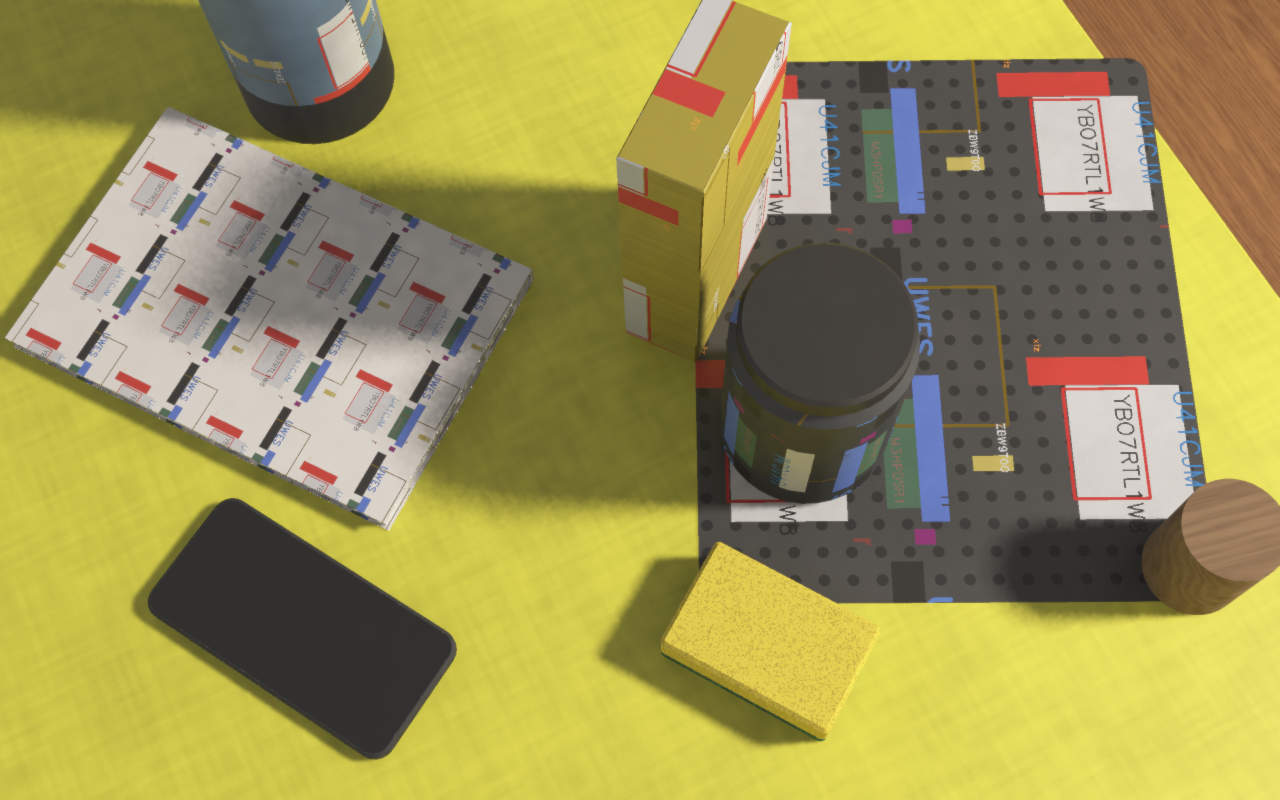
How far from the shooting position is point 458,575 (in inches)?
30.79

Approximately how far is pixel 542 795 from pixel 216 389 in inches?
10.65

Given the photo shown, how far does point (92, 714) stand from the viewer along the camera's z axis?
0.759 meters

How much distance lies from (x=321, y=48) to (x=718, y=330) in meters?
0.254

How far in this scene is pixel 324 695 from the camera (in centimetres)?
75.2

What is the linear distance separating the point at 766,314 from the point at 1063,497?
212 millimetres

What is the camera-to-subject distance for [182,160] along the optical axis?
859 millimetres

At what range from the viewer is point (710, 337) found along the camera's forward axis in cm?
82.8

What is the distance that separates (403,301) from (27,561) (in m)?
0.233

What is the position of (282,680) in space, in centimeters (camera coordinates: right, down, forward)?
(-17.5, 13.7, 75.5)

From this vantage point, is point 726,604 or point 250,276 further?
point 250,276

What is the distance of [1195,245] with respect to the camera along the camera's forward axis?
84.5 centimetres

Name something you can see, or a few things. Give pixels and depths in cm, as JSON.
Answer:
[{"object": "phone", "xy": [303, 627], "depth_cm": 76.5}, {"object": "book", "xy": [275, 314], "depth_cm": 82.3}]

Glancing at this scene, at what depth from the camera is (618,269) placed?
845 millimetres

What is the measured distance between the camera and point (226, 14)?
2.526 feet

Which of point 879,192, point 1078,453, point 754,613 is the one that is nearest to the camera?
point 754,613

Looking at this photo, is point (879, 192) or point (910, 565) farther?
point (879, 192)

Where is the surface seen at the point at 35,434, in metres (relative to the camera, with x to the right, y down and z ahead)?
(-0.319, 0.018, 0.814)
